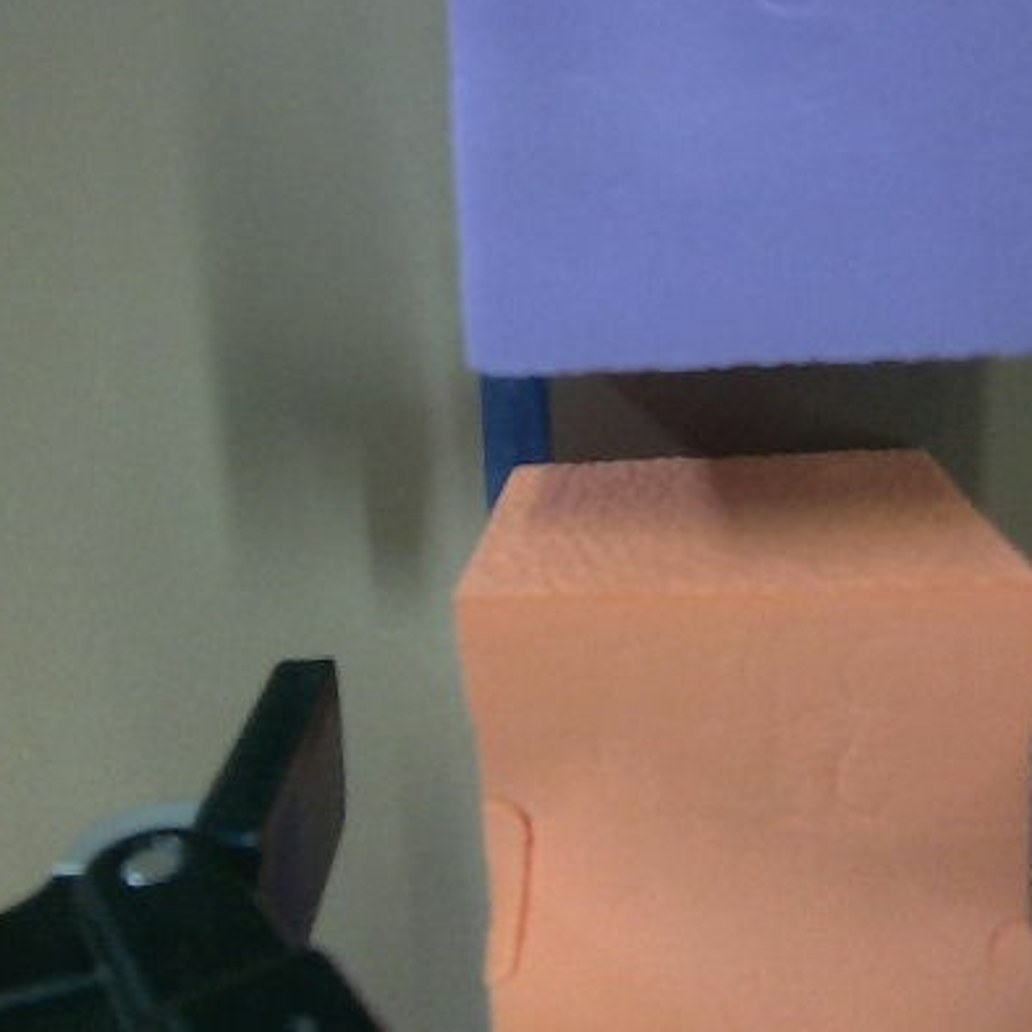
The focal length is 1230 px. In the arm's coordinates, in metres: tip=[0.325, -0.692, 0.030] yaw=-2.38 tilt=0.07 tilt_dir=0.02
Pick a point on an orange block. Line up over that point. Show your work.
Orange block: at (755, 679)
Going straight down, the gripper lands at: (664, 696)
Offset right in the picture ~ 0.010 m
Offset up in the picture ~ 0.015 m
Picture right, in the arm's axes = (cos(yaw), sin(yaw)) = (cos(-2.38), sin(-2.38)) = (-0.724, -0.690)
Picture up, in the arm's axes = (-sin(yaw), cos(yaw)) = (0.690, -0.724)
Move = offset right * picture right + offset up * picture up = 0.010 * (-0.724, -0.690) + 0.015 * (0.690, -0.724) = (0.003, -0.018) m
Goal = tip + move = (0.325, -0.692) + (0.003, -0.018) = (0.328, -0.710) m
Distance to move = sqrt(0.003**2 + (-0.018)**2) = 0.018 m
Lined up to begin with (within 0.02 m)? 0.018 < 0.02, so yes
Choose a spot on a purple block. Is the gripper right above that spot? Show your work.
Purple block: at (774, 17)
Going straight down, the gripper lands at: (664, 696)
Offset right in the picture ~ 0.012 m
Offset up in the picture ~ 0.080 m
Picture right, in the arm's axes = (cos(yaw), sin(yaw)) = (cos(-2.38), sin(-2.38)) = (-0.724, -0.690)
Picture up, in the arm's axes = (-sin(yaw), cos(yaw)) = (0.690, -0.724)
Move = offset right * picture right + offset up * picture up = 0.012 * (-0.724, -0.690) + 0.080 * (0.690, -0.724) = (0.047, -0.066) m
Goal = tip + move = (0.325, -0.692) + (0.047, -0.066) = (0.372, -0.758) m
Distance to move = sqrt(0.047**2 + (-0.066)**2) = 0.081 m
Lined up (within 0.02 m)? 0.081 >= 0.02, so no
